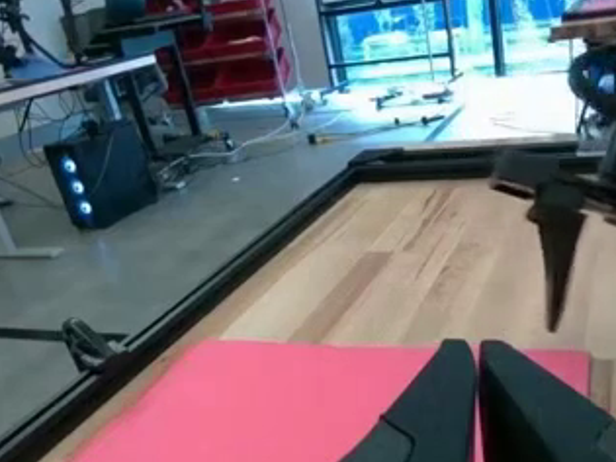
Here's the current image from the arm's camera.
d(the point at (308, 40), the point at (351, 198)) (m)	3.7
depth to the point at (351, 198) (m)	0.8
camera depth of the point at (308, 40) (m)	4.3
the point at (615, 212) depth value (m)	0.3
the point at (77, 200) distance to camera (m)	4.0
